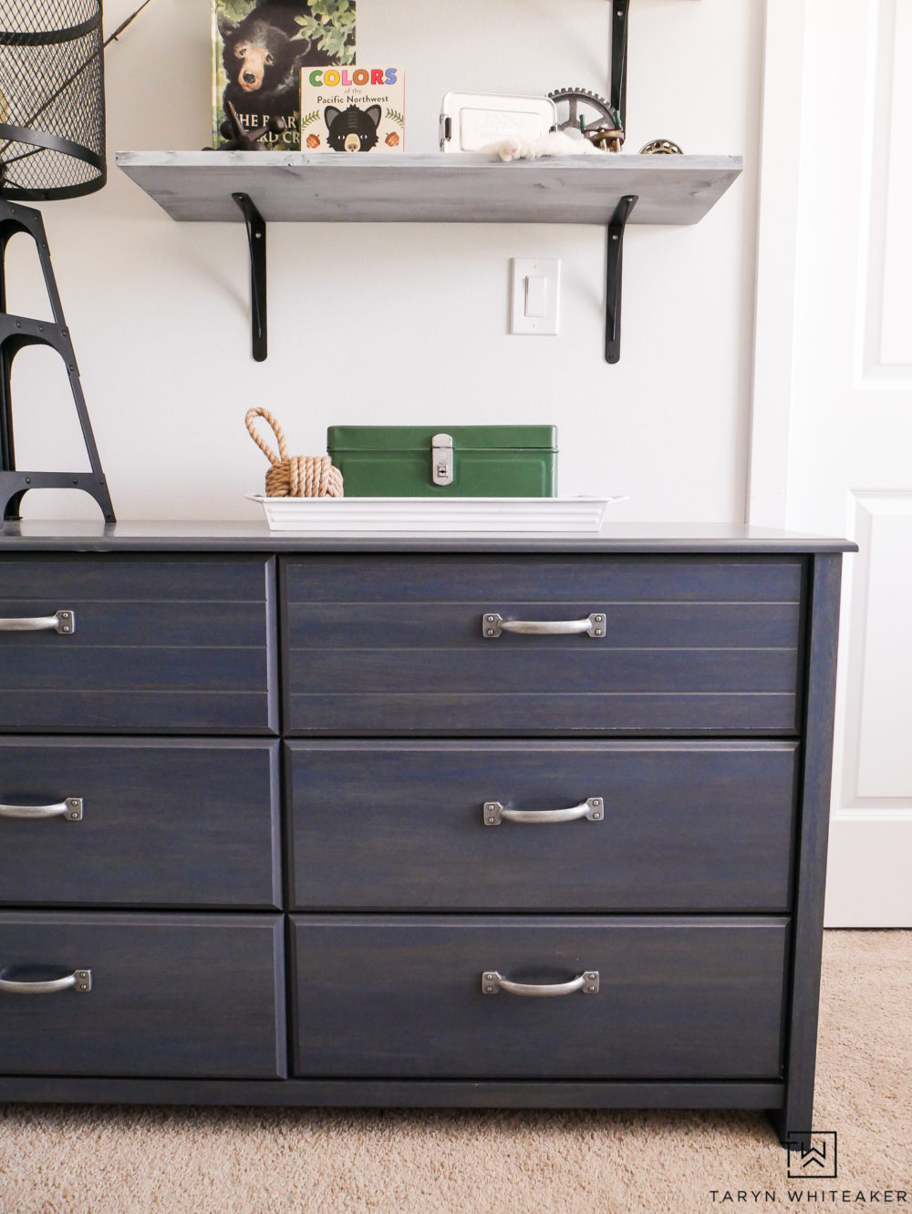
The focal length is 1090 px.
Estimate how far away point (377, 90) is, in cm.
146.9
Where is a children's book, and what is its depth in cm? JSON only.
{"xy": [352, 109], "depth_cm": 147.1}
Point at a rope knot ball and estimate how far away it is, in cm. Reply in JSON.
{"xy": [294, 467], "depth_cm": 135.6}
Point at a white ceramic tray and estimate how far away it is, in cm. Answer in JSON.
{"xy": [434, 515], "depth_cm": 132.8}
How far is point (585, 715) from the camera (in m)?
1.249
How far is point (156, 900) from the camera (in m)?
1.270
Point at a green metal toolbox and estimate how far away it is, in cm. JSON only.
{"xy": [446, 460], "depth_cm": 141.1}
